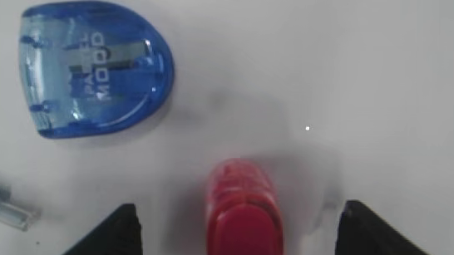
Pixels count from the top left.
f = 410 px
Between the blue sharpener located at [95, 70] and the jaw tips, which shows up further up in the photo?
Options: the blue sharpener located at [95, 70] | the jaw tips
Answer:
the blue sharpener located at [95, 70]
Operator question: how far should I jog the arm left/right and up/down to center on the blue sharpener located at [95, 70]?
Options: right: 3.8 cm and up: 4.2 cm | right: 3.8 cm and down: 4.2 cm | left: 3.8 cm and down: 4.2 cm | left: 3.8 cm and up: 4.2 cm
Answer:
left: 3.8 cm and up: 4.2 cm
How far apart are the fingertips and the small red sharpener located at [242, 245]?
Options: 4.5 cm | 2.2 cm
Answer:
2.2 cm
